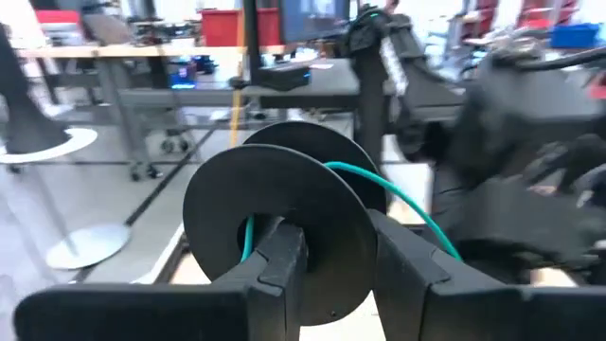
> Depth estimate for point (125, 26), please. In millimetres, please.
2153 millimetres
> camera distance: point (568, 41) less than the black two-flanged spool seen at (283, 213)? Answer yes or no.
No
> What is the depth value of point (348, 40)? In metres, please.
0.458 metres
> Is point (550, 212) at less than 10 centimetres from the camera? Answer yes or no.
No
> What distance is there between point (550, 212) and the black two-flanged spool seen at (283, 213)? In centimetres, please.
15.1 centimetres
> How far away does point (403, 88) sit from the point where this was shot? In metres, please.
0.321 metres
